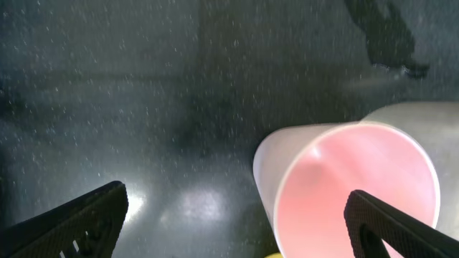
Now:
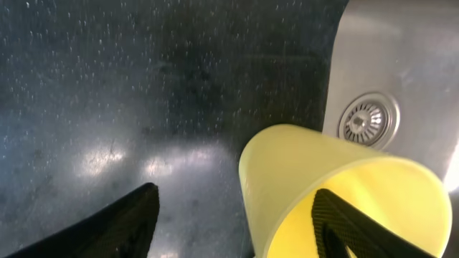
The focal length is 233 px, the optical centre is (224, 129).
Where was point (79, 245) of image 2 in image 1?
on the gripper
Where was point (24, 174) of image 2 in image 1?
out of view
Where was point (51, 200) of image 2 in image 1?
out of view
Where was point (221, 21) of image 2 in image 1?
[236, 174]
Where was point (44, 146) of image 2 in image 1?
out of view
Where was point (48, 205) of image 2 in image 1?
out of view
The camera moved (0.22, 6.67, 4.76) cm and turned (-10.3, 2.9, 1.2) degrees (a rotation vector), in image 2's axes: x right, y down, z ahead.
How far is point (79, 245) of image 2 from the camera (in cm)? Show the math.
Same point in image 1: it moves with the camera, so can't triangulate
Depth by eye ~ 5.2 cm
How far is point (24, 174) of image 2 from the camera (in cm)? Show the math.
Same point in image 1: out of view, so can't triangulate
Depth by eye ~ 13.5 cm
